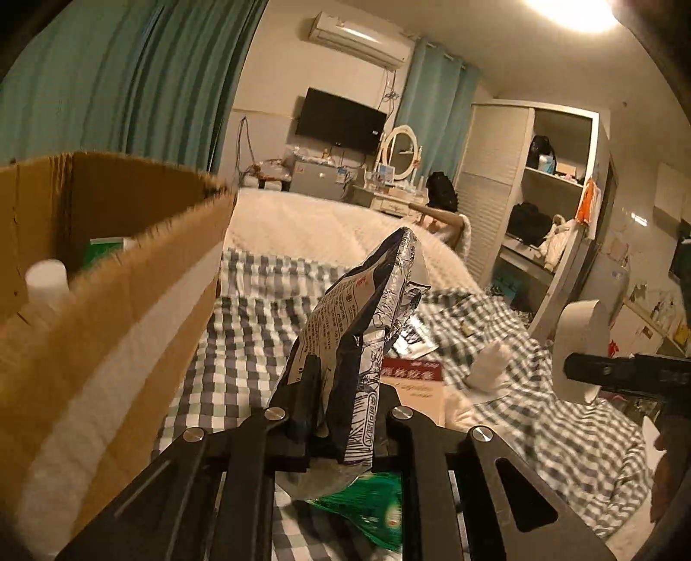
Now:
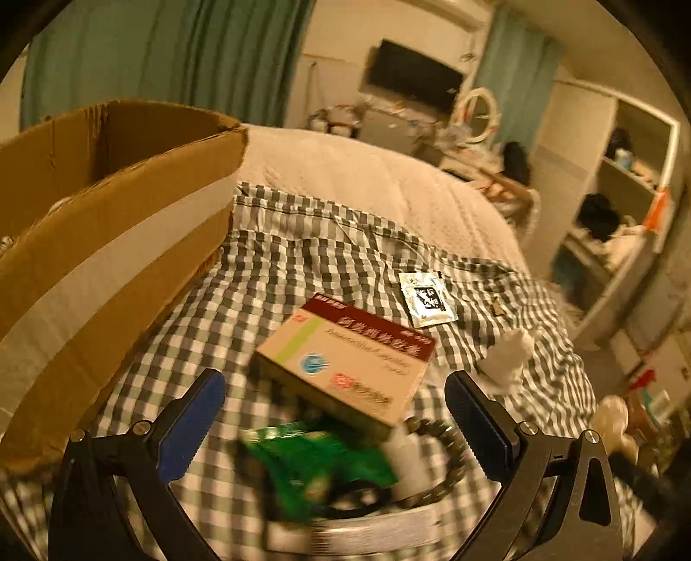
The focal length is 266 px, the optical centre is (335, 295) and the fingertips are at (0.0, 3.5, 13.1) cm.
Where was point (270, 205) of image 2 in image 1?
[246, 268]
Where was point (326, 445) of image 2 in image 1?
[386, 482]
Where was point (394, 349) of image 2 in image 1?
[412, 379]
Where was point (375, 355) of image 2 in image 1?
[399, 388]
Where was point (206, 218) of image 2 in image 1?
[204, 288]
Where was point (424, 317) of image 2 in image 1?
[410, 352]
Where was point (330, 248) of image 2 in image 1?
[313, 305]
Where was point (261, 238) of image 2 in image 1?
[244, 303]
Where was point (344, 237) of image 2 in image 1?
[322, 292]
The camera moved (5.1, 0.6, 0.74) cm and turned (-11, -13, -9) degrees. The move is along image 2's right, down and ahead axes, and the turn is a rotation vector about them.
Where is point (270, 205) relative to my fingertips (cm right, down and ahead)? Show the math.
Same point in image 1: (246, 268)
Lens distortion: small
Without the rotation = (246, 268) rotated by (11, 13, 9) degrees = (316, 208)
Shift in x = 316 − 270 = 46 px
Pixels from centre = 316 − 335 = -19 px
Depth = (focal length × move right − pixels from centre × move ahead) ÷ shift = (266 × 5.1 − (-19) × 0.74) ÷ 46 = (1356.6 − (-14.06)) ÷ 46 = 1370.66 ÷ 46 = 29.8 cm
Right of the camera ≈ -7.7 cm
Down from the camera ≈ -10.8 cm
From the fingertips = (right, down, depth) − fingertips = (-7.7, -10.8, 29.8) − (0.0, 3.5, 13.1) = (-7.7, -14.3, 16.7) cm
Between the fingers? no
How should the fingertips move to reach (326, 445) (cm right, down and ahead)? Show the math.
Same point in image 1: (386, 482)
Lens distortion: noticeable, but triangulation still works here
Without the rotation = (386, 482) rotated by (11, 13, 9) degrees = (417, 431)
Shift in x = 417 − 326 = 91 px
Pixels from centre = 417 − 335 = 82 px
Depth = (focal length × move right − pixels from centre × move ahead) ÷ shift = (266 × 5.1 − 82 × 0.74) ÷ 91 = (1356.6 − 60.68) ÷ 91 = 1295.92 ÷ 91 = 14.2 cm
Right of the camera ≈ -0.5 cm
Down from the camera ≈ 9.0 cm
From the fingertips = (right, down, depth) − fingertips = (-0.5, 9.0, 14.2) − (0.0, 3.5, 13.1) = (-0.5, 5.5, 1.1) cm
Between the fingers? no
